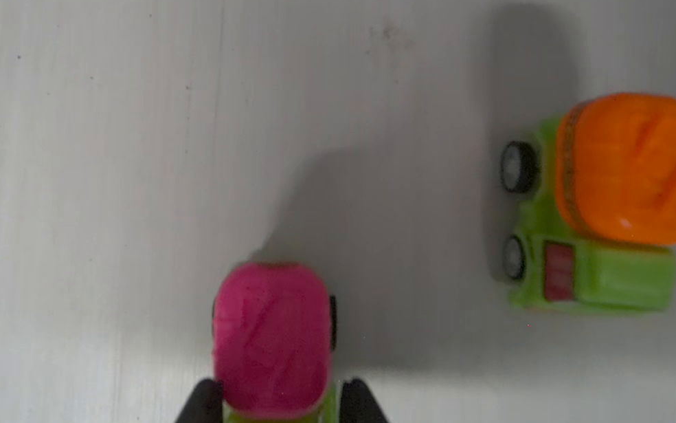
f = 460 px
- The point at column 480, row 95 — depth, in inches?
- ~5 in
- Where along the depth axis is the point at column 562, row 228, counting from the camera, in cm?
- ~11 cm
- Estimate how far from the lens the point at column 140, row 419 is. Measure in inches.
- ~5 in
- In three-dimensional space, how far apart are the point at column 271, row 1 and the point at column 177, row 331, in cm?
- ~9 cm
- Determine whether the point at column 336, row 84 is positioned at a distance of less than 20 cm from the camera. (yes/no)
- yes
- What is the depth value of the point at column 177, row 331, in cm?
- ~13 cm
